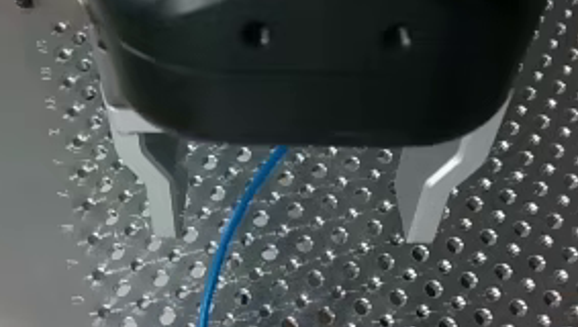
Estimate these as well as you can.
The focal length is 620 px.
Along the camera's viewing axis, the spot at pixel (37, 80) is 14 inches out.
The camera depth at the spot at pixel (280, 238) is 13 inches.
In camera coordinates, the spot at pixel (219, 201) has a depth of 14 inches.
